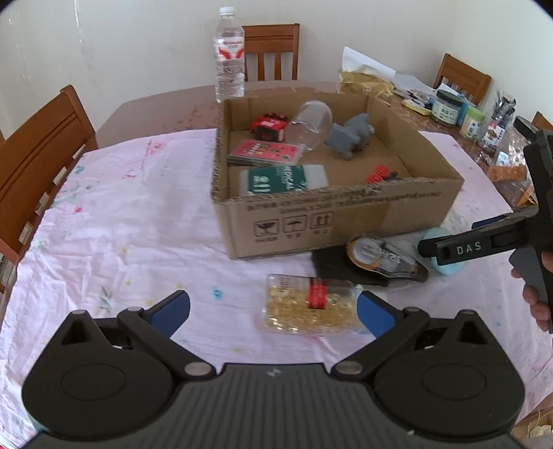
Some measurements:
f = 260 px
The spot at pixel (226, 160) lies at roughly 30.1 centimetres from the camera.
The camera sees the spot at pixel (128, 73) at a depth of 96.6 centimetres.
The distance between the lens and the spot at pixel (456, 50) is 90.9 centimetres.
